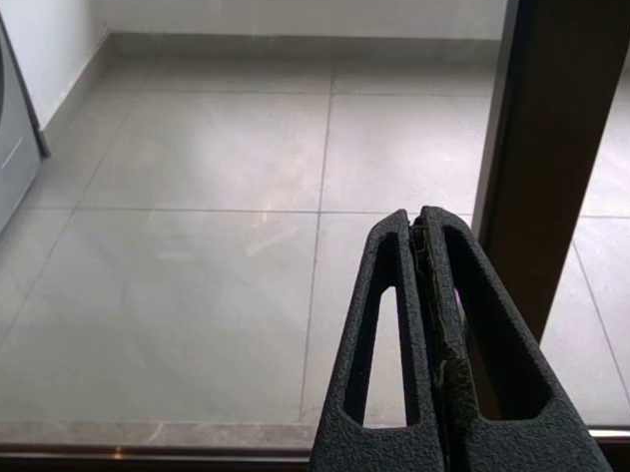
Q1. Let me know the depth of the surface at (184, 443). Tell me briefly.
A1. Around 1079 mm.

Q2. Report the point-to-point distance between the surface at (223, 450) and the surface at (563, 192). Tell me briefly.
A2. Estimated: 724 mm.

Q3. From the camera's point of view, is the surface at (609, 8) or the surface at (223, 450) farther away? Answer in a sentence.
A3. The surface at (223, 450) is further away.

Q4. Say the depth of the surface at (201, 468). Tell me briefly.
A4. Maybe 1036 mm.

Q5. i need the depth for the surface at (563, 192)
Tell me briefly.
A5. Estimated at 610 mm.

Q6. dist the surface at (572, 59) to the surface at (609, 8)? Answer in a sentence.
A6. It comes to 48 mm.

